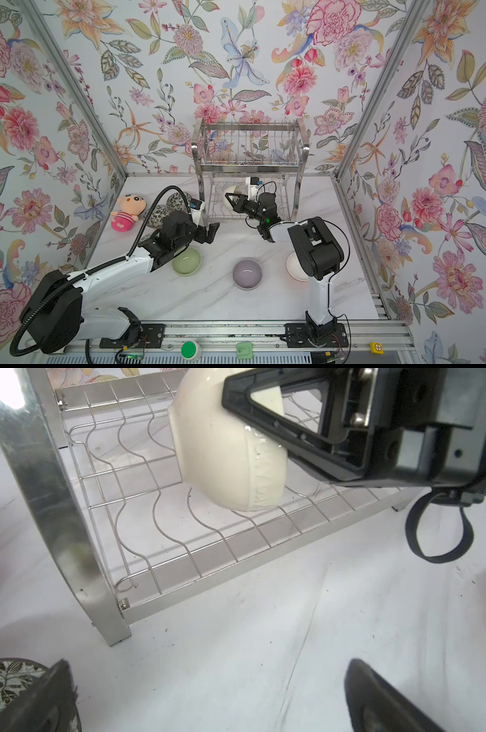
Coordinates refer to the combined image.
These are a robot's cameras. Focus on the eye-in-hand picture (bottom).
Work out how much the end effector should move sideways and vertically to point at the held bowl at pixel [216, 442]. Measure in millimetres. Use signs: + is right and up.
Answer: [+6, +51]
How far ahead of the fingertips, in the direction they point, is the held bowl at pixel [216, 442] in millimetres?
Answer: 112
